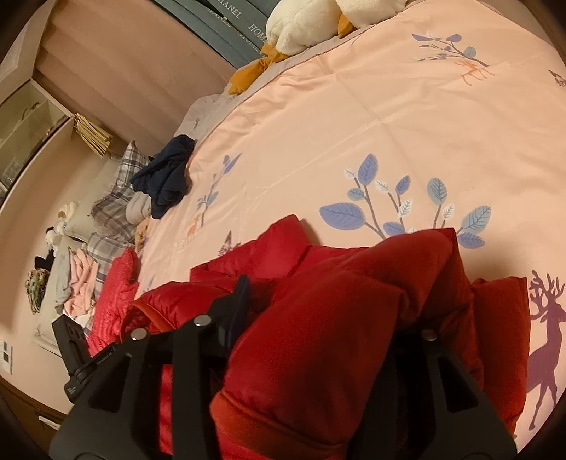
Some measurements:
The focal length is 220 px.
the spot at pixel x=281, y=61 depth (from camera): 531 mm
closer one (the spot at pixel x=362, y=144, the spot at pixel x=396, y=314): The spot at pixel x=396, y=314
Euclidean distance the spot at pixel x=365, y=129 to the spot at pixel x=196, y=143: 670 mm
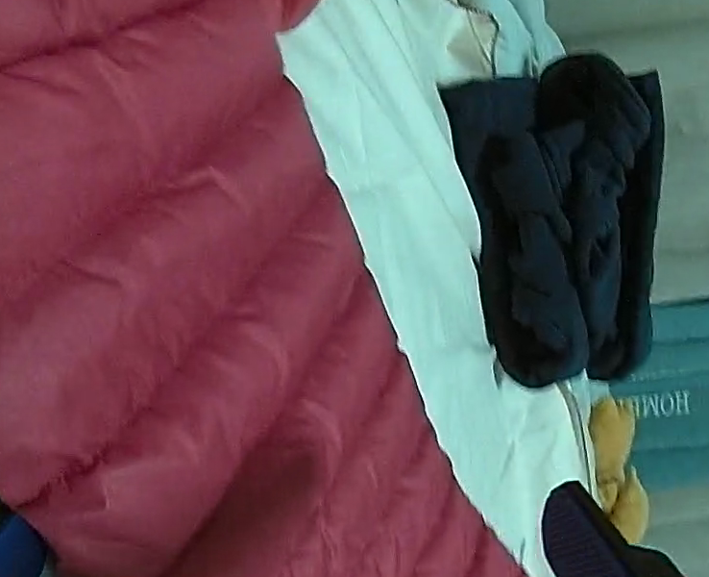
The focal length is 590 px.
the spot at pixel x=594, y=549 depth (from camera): 87 mm
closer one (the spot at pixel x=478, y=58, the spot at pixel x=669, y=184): The spot at pixel x=478, y=58
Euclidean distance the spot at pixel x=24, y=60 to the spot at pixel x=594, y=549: 126 mm
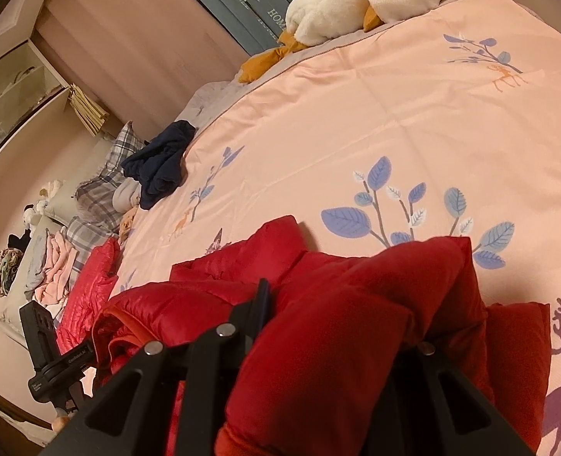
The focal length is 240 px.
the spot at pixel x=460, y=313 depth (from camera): 79 mm
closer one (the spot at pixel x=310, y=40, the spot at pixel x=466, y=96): The spot at pixel x=466, y=96
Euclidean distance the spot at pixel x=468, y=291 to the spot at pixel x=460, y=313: 11 mm
